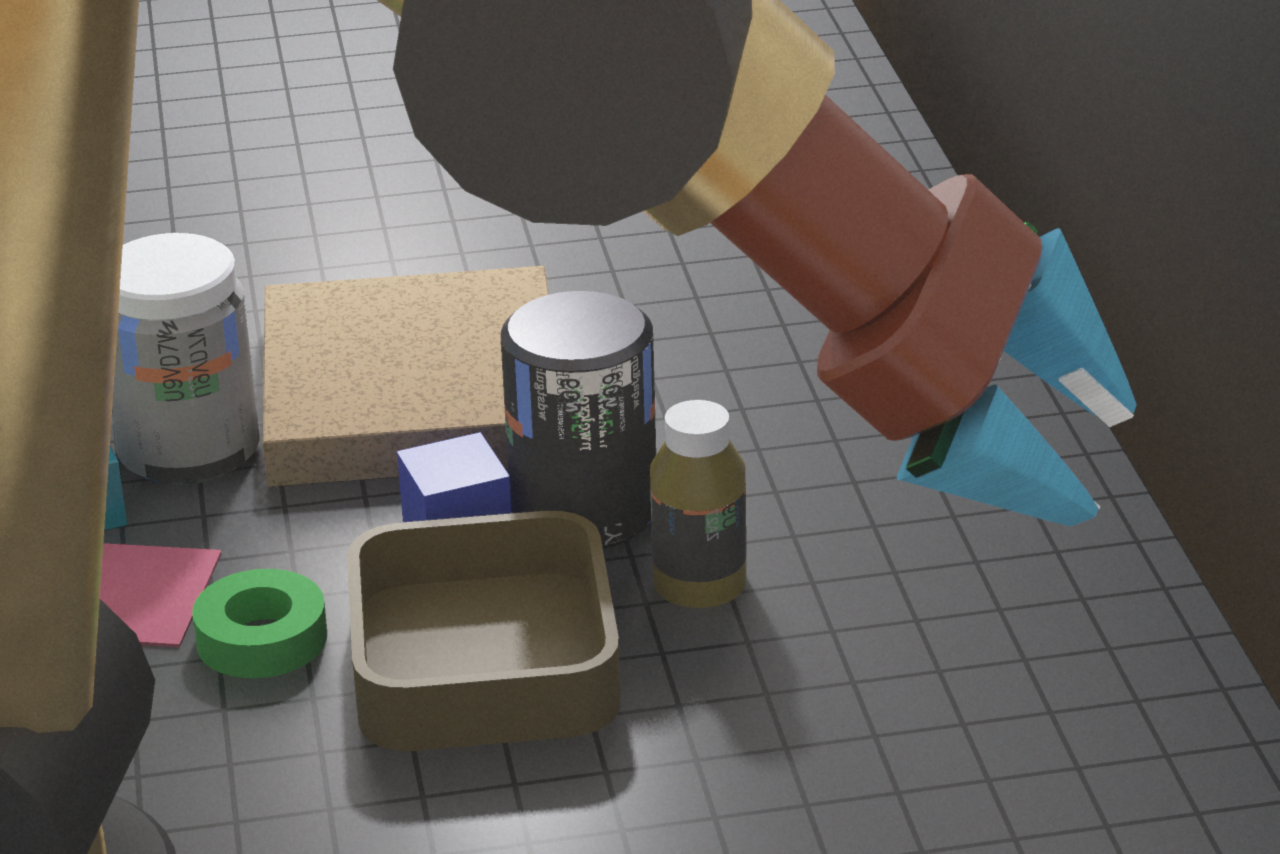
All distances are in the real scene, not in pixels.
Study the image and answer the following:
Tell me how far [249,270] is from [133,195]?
12.7 cm

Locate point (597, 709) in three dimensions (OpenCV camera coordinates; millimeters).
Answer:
(-19, 127, 1343)

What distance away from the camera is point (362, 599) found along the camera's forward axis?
1.41 m

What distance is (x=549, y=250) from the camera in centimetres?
173.5

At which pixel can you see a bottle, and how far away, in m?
(698,508), 1.398 m

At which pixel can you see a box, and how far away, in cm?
[384,369], 157.0 cm

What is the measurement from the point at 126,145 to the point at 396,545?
1.437 ft

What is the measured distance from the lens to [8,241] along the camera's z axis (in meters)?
1.01

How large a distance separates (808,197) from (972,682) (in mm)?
471

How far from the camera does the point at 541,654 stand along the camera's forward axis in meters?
1.39

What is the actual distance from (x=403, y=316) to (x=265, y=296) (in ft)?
0.27

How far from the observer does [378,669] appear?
4.552ft

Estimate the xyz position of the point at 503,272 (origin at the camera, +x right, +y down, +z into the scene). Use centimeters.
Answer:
(-7.6, -8.6, 165.6)

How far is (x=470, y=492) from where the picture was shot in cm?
144.7

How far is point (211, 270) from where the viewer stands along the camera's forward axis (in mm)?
1490

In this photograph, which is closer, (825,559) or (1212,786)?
(1212,786)

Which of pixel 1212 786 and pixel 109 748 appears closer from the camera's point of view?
pixel 109 748

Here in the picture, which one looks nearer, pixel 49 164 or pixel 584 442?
pixel 49 164

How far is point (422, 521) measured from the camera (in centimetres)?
143.3
